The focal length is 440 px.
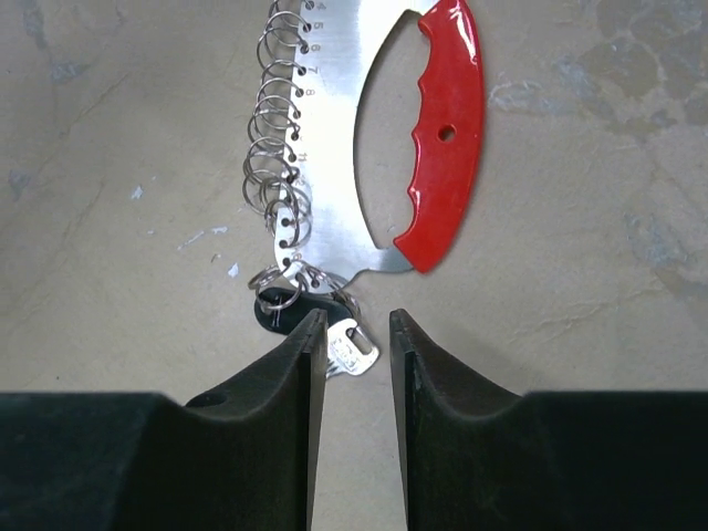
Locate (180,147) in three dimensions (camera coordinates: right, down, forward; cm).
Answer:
(-9.4, -6.4, 22.4)

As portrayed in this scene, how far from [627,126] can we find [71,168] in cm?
27.9

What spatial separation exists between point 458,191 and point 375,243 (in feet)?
0.141

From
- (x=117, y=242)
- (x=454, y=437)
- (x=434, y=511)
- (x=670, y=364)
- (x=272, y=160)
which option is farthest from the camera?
(x=117, y=242)

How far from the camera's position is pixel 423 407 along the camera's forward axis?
7.3 centimetres

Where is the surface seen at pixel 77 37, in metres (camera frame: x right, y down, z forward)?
(-0.159, -0.132, 0.241)

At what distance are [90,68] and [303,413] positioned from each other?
0.823 feet

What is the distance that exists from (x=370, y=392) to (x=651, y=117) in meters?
0.162

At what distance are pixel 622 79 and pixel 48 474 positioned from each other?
0.690 feet

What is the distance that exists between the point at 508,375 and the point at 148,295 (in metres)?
0.183

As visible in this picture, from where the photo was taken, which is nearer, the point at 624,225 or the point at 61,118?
the point at 624,225

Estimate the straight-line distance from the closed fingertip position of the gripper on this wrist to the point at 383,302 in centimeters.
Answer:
4.8

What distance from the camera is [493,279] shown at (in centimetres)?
18.4

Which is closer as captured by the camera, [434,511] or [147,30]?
[434,511]

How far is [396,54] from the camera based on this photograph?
195mm

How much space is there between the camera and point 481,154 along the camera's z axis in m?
0.185

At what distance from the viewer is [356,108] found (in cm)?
19.8

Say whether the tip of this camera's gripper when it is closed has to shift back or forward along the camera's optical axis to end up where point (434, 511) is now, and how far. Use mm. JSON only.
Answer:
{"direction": "back", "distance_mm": 78}

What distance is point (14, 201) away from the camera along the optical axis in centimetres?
25.3

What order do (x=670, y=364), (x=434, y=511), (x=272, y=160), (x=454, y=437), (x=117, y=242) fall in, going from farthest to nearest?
(x=117, y=242)
(x=272, y=160)
(x=670, y=364)
(x=434, y=511)
(x=454, y=437)

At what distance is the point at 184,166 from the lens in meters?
0.223

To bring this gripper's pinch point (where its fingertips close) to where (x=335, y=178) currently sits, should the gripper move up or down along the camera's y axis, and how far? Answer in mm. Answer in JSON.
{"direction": "up", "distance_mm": 58}

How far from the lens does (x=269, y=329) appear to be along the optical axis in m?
0.205

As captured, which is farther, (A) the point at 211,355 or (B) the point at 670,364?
(A) the point at 211,355

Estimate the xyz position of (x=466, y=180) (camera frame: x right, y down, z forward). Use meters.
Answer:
(0.044, -0.038, 0.181)

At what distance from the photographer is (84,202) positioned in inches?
9.44

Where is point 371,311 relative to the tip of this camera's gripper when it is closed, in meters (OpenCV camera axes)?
(0.006, 0.002, 0.048)
